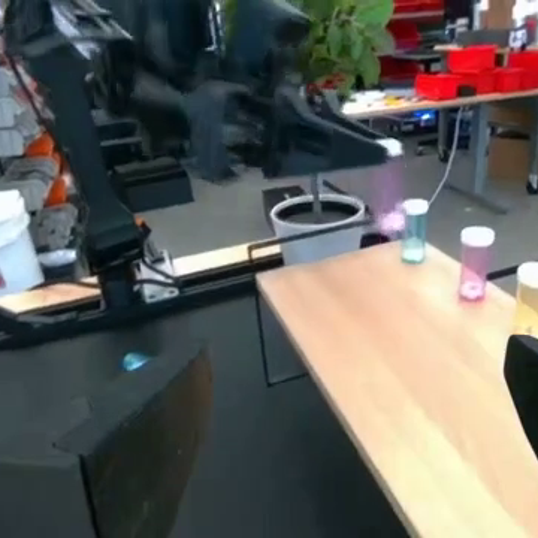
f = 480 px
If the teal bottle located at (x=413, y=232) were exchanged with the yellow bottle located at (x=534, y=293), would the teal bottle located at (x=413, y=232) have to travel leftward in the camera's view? No.
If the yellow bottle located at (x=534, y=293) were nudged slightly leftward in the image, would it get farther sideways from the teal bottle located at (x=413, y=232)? No.
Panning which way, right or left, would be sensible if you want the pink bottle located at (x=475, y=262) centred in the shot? Right.
